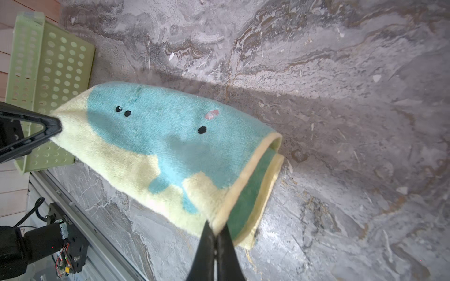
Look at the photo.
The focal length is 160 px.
Input: Distance, please: fingertips to the towel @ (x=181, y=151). [inches]
Output: about 2.6 inches
